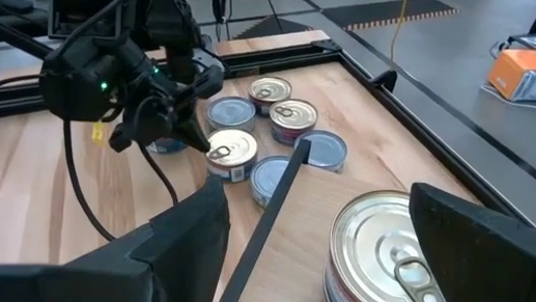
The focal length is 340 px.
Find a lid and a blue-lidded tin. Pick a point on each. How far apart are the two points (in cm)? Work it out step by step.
Lid: pixel (233, 145), depth ~ 52.0 cm
Blue-lidded tin: pixel (269, 170), depth ~ 49.6 cm
Gap in the image plane ~ 6.7 cm
Depth gap = 52.0 - 49.6 = 2.4 cm
Straight-line distance = sqrt(gap in the image plane**2 + depth gap**2) = sqrt(6.7**2 + 2.4**2) = 7.1 cm
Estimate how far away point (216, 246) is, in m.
0.09
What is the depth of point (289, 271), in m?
0.26
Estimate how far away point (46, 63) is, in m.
0.32
